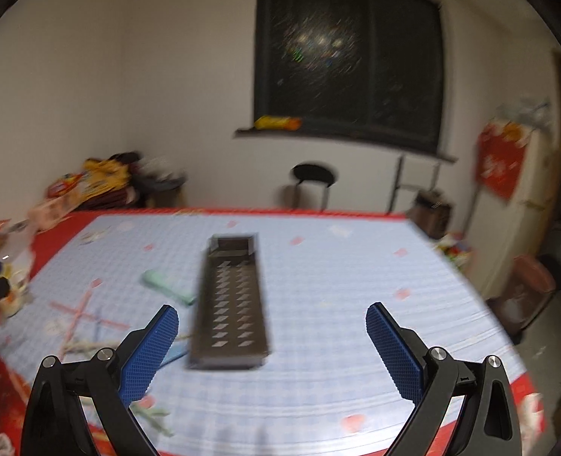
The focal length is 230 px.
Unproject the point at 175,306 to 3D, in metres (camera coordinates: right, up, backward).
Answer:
(-0.175, -0.130, -0.346)

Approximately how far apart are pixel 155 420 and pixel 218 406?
0.08 m

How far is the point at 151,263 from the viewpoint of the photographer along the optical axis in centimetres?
44.2

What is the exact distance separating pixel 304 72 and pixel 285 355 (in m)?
1.48

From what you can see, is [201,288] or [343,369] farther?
[201,288]

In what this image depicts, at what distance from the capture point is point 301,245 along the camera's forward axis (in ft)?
1.77

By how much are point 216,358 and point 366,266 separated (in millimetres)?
360

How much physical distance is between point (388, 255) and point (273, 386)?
40.4 cm

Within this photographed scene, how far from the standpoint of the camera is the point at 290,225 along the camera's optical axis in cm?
62.6

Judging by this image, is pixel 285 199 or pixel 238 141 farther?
pixel 285 199

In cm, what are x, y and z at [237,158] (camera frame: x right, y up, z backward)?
(-24.9, 41.2, -132.7)

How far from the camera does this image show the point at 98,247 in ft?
1.56

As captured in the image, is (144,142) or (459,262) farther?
(459,262)

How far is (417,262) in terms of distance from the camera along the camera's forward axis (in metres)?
0.49

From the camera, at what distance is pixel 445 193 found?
4.834 feet

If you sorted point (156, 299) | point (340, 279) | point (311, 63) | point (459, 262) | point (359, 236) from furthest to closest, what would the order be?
point (459, 262) → point (311, 63) → point (359, 236) → point (340, 279) → point (156, 299)

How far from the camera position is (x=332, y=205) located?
1.50 meters

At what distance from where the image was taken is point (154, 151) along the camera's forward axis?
1250 mm

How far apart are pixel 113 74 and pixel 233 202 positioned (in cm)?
118.8

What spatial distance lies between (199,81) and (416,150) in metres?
1.44

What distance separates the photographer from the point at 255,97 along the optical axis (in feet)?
3.90

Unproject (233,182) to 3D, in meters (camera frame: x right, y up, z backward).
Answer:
(-0.284, 0.280, -1.389)

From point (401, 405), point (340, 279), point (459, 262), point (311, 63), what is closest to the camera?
point (401, 405)
